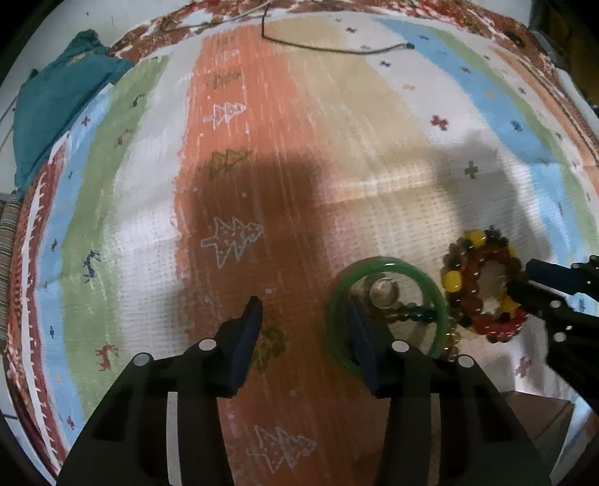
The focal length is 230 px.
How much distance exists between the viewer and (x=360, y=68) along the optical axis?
19.4 cm

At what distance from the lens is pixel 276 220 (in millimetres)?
144

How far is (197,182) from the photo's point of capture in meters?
0.155

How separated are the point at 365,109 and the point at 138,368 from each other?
231mm

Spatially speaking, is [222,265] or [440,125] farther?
[440,125]

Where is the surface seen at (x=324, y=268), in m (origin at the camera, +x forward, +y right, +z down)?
(0.135, 0.012, 0.013)

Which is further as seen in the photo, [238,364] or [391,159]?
[391,159]

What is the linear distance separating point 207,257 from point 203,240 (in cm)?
1.2

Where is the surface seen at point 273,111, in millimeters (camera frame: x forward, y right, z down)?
(177, -27, -119)

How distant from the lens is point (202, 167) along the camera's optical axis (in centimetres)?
16.0

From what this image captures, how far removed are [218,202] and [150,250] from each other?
63mm

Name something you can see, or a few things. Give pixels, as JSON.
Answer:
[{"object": "green bangle", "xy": [389, 269]}, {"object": "teal cloth", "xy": [56, 97]}, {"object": "black cable", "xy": [340, 51]}, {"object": "small ring", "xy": [384, 294]}]

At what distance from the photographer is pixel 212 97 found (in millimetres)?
190

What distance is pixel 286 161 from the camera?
0.519ft

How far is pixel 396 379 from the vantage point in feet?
0.208

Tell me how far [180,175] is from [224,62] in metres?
0.189

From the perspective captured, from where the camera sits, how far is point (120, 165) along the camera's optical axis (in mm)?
172

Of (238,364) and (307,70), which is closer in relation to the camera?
(238,364)
